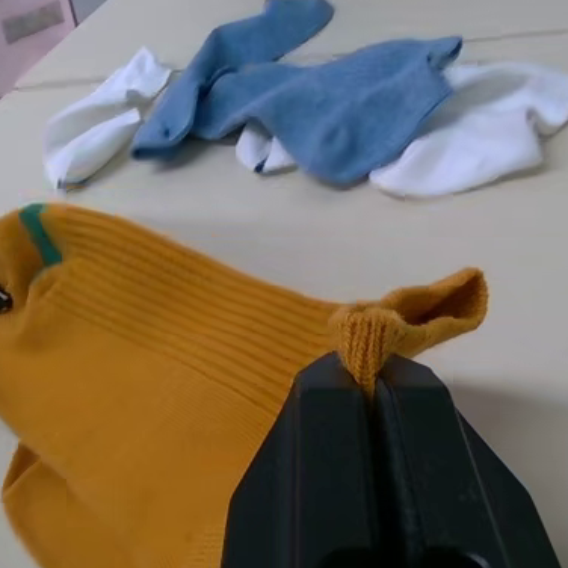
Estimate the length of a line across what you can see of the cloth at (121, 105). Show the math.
True span ≈ 12.5 cm
Edge pixels: (46, 170), (165, 68)
Apparent span = √((165 − 46)² + (170 − 68)²) = 157 px
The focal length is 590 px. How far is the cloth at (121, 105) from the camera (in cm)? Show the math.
Distance = focal length × true span / apparent span = 590 × 12.5 / 157 = 47.0 cm
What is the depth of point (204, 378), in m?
0.152
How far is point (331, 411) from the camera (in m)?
0.071
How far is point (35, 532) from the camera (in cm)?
21.6
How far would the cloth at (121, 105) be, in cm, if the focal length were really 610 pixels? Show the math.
Distance = focal length × true span / apparent span = 610 × 12.5 / 157 = 48.6 cm
